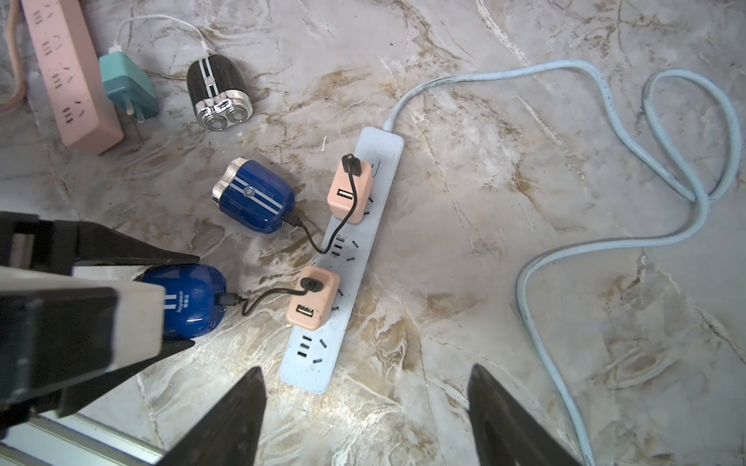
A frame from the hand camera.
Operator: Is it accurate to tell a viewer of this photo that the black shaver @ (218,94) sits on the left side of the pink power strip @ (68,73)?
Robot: no
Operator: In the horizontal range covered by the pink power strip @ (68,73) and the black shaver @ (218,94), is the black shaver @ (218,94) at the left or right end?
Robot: right
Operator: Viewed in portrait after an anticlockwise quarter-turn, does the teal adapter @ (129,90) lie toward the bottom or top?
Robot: bottom
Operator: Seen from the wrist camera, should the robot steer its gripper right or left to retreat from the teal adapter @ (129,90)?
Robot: right
